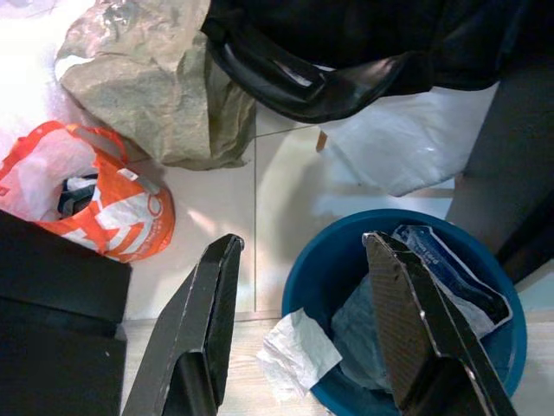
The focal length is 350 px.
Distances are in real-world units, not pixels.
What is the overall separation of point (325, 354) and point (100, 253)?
598 mm

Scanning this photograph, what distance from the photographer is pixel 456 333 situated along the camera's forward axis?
2.70 inches

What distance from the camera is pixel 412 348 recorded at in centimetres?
7.4

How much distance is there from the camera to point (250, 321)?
807 millimetres

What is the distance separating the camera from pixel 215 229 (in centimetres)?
93.8

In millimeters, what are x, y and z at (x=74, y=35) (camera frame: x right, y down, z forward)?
(-517, -437, 887)

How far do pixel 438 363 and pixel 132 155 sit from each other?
1081 mm

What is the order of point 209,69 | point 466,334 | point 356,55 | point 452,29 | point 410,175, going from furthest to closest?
point 209,69, point 410,175, point 356,55, point 452,29, point 466,334

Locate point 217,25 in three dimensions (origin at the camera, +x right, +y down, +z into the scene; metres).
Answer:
(-0.086, -0.257, 0.494)

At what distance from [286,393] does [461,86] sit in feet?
1.58

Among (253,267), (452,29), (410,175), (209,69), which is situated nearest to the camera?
(452,29)

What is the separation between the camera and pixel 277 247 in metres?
0.87

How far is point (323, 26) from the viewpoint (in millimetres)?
439

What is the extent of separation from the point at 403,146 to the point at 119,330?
777mm

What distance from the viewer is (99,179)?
706 mm

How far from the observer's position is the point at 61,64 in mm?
802

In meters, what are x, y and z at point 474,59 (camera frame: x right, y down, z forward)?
(0.226, -0.171, 0.400)

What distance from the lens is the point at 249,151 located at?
3.379 ft

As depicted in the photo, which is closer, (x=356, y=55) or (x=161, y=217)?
(x=356, y=55)

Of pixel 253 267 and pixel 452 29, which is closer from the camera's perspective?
pixel 452 29

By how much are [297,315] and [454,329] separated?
0.47 m

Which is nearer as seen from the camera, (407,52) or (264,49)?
(407,52)

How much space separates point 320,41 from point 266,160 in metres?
0.55
